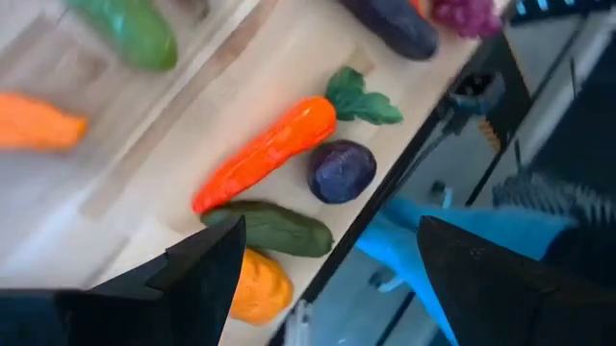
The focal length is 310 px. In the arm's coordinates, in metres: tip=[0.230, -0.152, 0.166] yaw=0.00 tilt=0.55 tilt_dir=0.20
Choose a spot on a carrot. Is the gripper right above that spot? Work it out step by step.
Carrot: at (265, 153)
Going straight down, the gripper lands at: (210, 153)
Error right in the picture ≈ 0.028 m
Error up in the picture ≈ 0.005 m
Picture right, in the arm's axes = (cos(yaw), sin(yaw)) = (cos(0.00), sin(0.00)) = (1.000, 0.000)
Picture up, in the arm's axes = (-sin(yaw), cos(yaw)) = (0.000, 1.000)
Move = error right * picture right + error up * picture up = 0.028 * (1.000, 0.000) + 0.005 * (0.000, 1.000) = (0.028, 0.005) m
Target = tip + move = (0.230, -0.152) + (0.028, 0.005) = (0.258, -0.147) m
Length of the move = sqrt(0.028^2 + 0.005^2) = 0.028 m
Lined up (within 0.02 m)? 0.028 >= 0.02, so no
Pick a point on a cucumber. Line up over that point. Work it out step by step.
Cucumber: at (274, 229)
Going straight down, the gripper lands at: (210, 153)
Error right in the picture ≈ 0.043 m
Error up in the picture ≈ -0.067 m
Picture right, in the arm's axes = (cos(yaw), sin(yaw)) = (cos(0.00), sin(0.00)) = (1.000, 0.000)
Picture up, in the arm's axes = (-sin(yaw), cos(yaw)) = (0.000, 1.000)
Move = error right * picture right + error up * picture up = 0.043 * (1.000, 0.000) + (-0.067) * (0.000, 1.000) = (0.043, -0.067) m
Target = tip + move = (0.230, -0.152) + (0.043, -0.067) = (0.273, -0.219) m
Length of the move = sqrt(0.043^2 + (-0.067)^2) = 0.080 m
Lined up already (within 0.02 m)? 0.080 >= 0.02, so no
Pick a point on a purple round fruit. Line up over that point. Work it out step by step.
Purple round fruit: at (343, 172)
Going straight down, the gripper lands at: (210, 153)
Error right in the picture ≈ 0.104 m
Error up in the picture ≈ -0.020 m
Picture right, in the arm's axes = (cos(yaw), sin(yaw)) = (cos(0.00), sin(0.00)) = (1.000, 0.000)
Picture up, in the arm's axes = (-sin(yaw), cos(yaw)) = (0.000, 1.000)
Move = error right * picture right + error up * picture up = 0.104 * (1.000, 0.000) + (-0.020) * (0.000, 1.000) = (0.104, -0.020) m
Target = tip + move = (0.230, -0.152) + (0.104, -0.020) = (0.334, -0.172) m
Length of the move = sqrt(0.104^2 + (-0.020)^2) = 0.106 m
Lined up already (within 0.02 m)? 0.106 >= 0.02, so no
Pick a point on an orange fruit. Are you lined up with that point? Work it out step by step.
Orange fruit: at (256, 287)
Going straight down, the gripper lands at: (210, 153)
Error right in the picture ≈ 0.016 m
Error up in the picture ≈ -0.106 m
Picture right, in the arm's axes = (cos(yaw), sin(yaw)) = (cos(0.00), sin(0.00)) = (1.000, 0.000)
Picture up, in the arm's axes = (-sin(yaw), cos(yaw)) = (0.000, 1.000)
Move = error right * picture right + error up * picture up = 0.016 * (1.000, 0.000) + (-0.106) * (0.000, 1.000) = (0.016, -0.106) m
Target = tip + move = (0.230, -0.152) + (0.016, -0.106) = (0.246, -0.258) m
Length of the move = sqrt(0.016^2 + (-0.106)^2) = 0.107 m
Lined up (within 0.02 m)? 0.107 >= 0.02, so no
